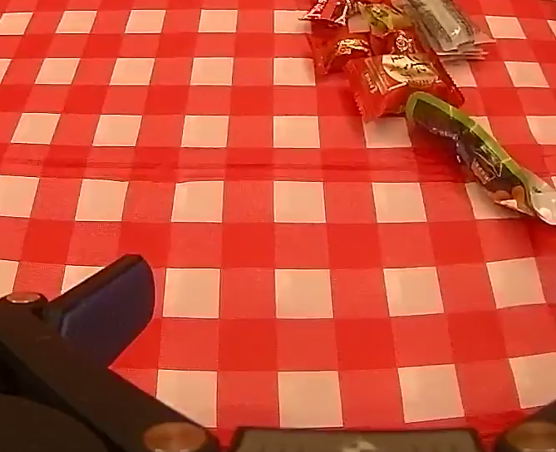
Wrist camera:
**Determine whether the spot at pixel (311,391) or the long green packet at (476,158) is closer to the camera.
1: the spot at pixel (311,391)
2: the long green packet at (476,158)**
1: the spot at pixel (311,391)

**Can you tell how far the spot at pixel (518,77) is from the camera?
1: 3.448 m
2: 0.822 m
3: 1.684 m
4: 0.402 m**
4: 0.402 m

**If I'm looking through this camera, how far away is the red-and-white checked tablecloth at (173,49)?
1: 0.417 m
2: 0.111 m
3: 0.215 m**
1: 0.417 m

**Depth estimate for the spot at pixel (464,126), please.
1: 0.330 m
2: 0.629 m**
1: 0.330 m

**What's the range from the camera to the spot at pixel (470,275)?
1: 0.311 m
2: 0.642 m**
1: 0.311 m

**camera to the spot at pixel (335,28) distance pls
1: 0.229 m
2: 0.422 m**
2: 0.422 m

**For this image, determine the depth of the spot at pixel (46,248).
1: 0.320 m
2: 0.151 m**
1: 0.320 m

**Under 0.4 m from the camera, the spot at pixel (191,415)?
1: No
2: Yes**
2: Yes

